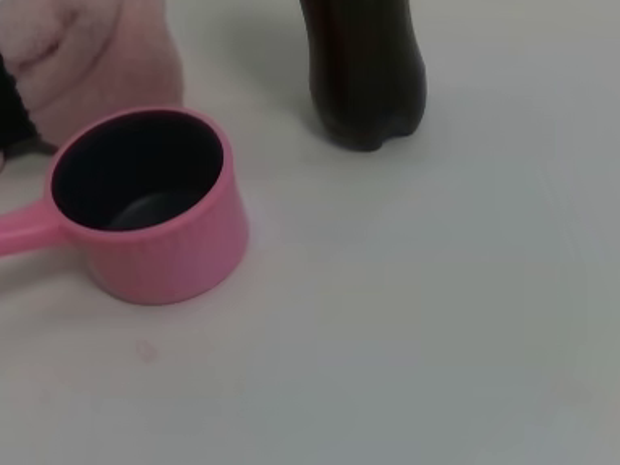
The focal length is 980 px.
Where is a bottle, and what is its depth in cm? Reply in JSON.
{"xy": [368, 85], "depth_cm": 51.9}
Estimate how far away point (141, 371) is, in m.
0.467
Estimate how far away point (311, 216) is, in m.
0.524
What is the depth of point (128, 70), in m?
0.523
